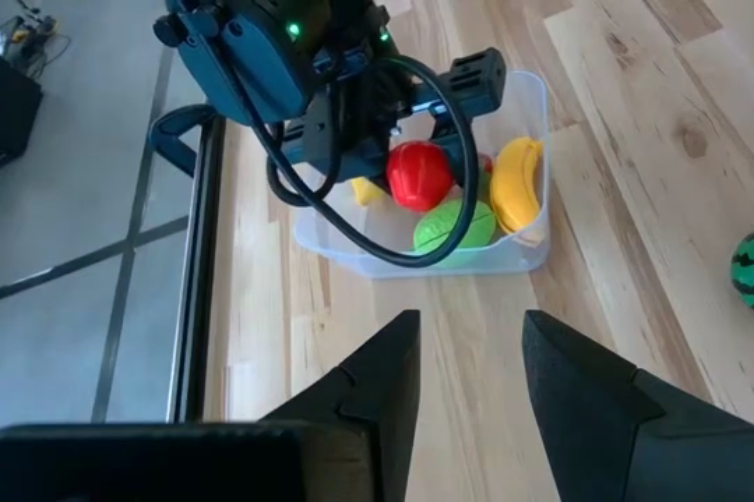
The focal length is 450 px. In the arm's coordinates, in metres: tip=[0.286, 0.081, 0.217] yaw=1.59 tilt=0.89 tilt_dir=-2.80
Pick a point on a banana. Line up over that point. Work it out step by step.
Banana: pixel (514, 204)
Spot straight below the gripper: (582, 432)
Error right in the image ≈ -0.022 m
Error up in the image ≈ 0.154 m
Image right, in the arm's axes = (cos(yaw), sin(yaw)) = (cos(1.59), sin(1.59)) = (-0.019, 1.000)
Image up, in the arm's axes = (-sin(yaw), cos(yaw)) = (-1.000, -0.019)
Move = error right × image right + error up × image up = -0.022 × (-0.019, 1.000) + 0.154 × (-1.000, -0.019) = (-0.154, -0.025) m
Goal = tip + move = (0.286, 0.081) + (-0.154, -0.025) = (0.132, 0.056) m
Distance to move = √((-0.154)² + (-0.025)²) = 0.156 m
Lined up before moving (within 0.02 m)? 0.156 ≥ 0.02, so no
